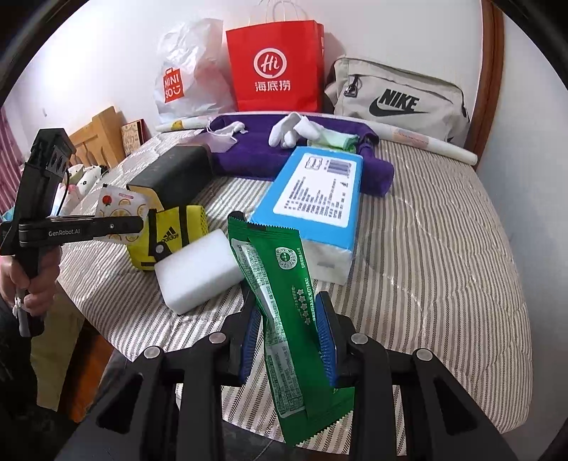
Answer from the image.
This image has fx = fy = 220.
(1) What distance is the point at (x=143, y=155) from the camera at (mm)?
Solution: Approx. 453 mm
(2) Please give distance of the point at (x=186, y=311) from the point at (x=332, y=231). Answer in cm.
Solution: Approx. 15.4 cm
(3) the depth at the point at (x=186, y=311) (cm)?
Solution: Approx. 18.6 cm
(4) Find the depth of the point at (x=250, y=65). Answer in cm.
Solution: Approx. 41.6 cm
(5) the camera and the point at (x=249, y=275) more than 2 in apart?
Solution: Yep
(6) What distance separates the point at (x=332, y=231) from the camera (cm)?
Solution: Approx. 16.9 cm
